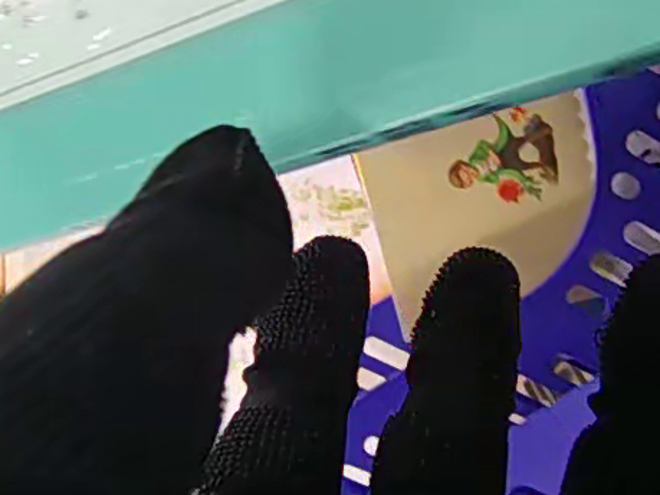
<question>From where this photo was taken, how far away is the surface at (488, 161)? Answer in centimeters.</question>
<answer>Measured from the camera, the surface at (488, 161) is 35 centimeters away.</answer>
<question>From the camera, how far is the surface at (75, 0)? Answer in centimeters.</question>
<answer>The surface at (75, 0) lies at roughly 15 centimeters from the camera.</answer>
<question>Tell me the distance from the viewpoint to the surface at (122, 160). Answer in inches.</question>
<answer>The surface at (122, 160) appears at a camera distance of 6 inches.</answer>
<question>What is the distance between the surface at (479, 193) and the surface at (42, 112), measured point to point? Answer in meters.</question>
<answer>Measured in 3D, the distance from the surface at (479, 193) to the surface at (42, 112) is 0.23 meters.</answer>
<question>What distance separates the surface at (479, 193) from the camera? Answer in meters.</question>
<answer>The surface at (479, 193) sits 0.35 meters from the camera.</answer>
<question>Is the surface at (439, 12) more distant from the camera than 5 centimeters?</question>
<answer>Yes.</answer>
